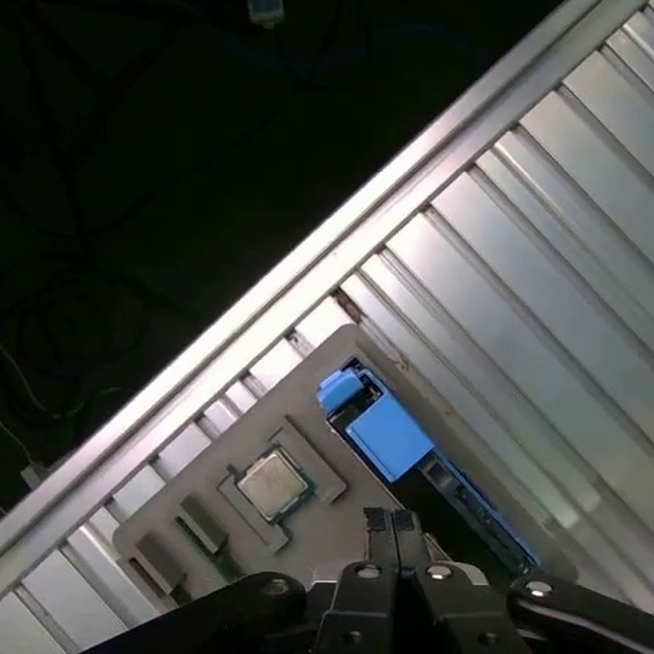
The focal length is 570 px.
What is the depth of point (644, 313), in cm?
36.5
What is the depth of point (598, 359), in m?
0.364
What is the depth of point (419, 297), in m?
0.368
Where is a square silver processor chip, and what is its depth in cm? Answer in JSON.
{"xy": [273, 485], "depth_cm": 34.1}
